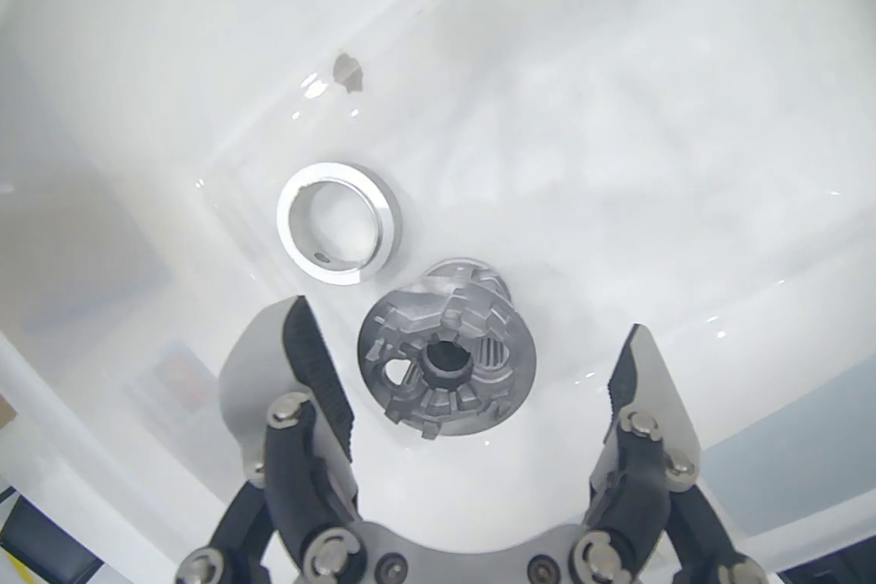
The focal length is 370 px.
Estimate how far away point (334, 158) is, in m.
0.14
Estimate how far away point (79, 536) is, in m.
0.28
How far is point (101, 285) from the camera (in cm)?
17.6
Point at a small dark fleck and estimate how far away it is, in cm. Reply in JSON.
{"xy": [347, 72], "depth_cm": 13.1}
